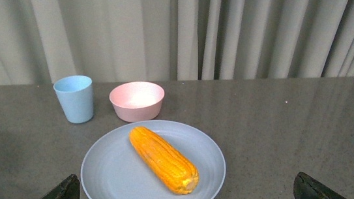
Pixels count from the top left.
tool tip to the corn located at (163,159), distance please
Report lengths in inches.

11.4

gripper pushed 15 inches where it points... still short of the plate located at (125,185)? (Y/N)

N

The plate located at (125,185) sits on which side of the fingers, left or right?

left

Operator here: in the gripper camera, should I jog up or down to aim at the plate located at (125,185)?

down

